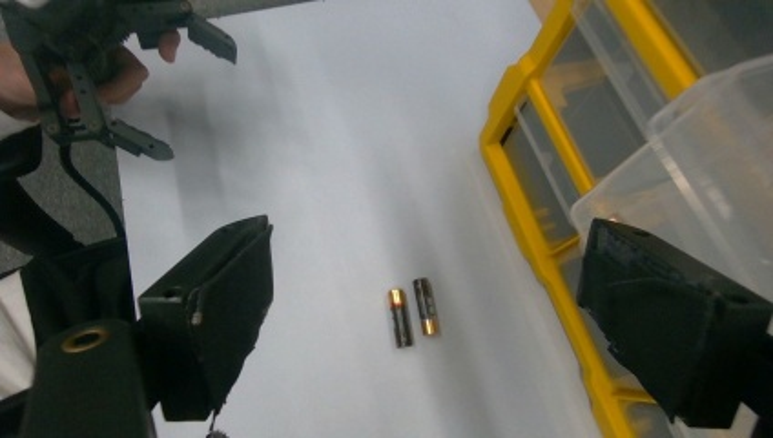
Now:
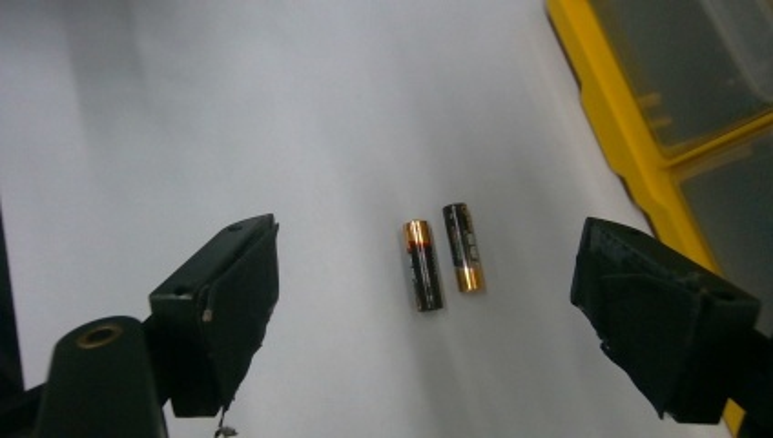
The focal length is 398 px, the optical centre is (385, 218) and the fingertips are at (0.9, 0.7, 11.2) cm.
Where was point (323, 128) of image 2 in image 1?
[337, 228]
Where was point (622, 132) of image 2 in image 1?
[526, 232]
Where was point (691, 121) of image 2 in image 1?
[565, 226]
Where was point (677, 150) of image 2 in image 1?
[556, 244]
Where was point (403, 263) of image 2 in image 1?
[387, 316]
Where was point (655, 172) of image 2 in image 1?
[544, 259]
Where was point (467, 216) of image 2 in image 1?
[428, 286]
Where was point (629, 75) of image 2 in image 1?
[529, 196]
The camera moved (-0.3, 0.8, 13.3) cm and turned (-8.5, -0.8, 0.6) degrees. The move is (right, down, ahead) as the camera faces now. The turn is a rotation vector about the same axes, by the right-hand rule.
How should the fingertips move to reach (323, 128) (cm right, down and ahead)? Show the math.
Match in image 1: (337, 228)
Lens distortion: small
Corrected for the turn = (337, 228) rotated by (8.5, 0.8, -0.6) degrees = (342, 169)
Parallax in y = 169 - 128 = 41 px
Pixels from centre = 169 - 218 = -49 px
Depth = (focal length × move down - pixels from centre × move ahead) / parallax = (398 × 0.8 - (-49) × 13.3) / 41 = (318.4 - (-651.7)) / 41 = 970.1 / 41 = 23.7 cm
Right of the camera = (x - centre x) × depth / focal length = (323 - 385) × 23.7 / 398 = -3.7 cm
Down from the camera = (y - centre y) × depth / focal length = (128 - 218) × 23.7 / 398 = -5.4 cm
From the fingertips = (right, down, depth) - fingertips = (-3.7, -5.4, 23.7) - (0.9, 0.7, 11.2) = (-4.6, -6.1, 12.5) cm
Between the fingers? no
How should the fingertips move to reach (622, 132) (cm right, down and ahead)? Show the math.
Match in image 1: (526, 232)
Lens distortion: small
Corrected for the turn = (526, 232) rotated by (8.5, 0.8, -0.6) degrees = (533, 171)
Parallax in x = 533 - 622 = -89 px
Pixels from centre = 533 - 385 = 148 px
Depth = (focal length × move right - pixels from centre × move ahead) / parallax = (398 × (-0.3) - 148 × 13.3) / (-89) = (-119.4 - 1968.4) / (-89) = -2087.8 / (-89) = 23.5 cm
Right of the camera = (x - centre x) × depth / focal length = (622 - 385) × 23.5 / 398 = 14.0 cm
Down from the camera = (y - centre y) × depth / focal length = (132 - 218) × 23.5 / 398 = -5.1 cm
From the fingertips = (right, down, depth) - fingertips = (14.0, -5.1, 23.5) - (0.9, 0.7, 11.2) = (13.1, -5.8, 12.3) cm
Between the fingers? no
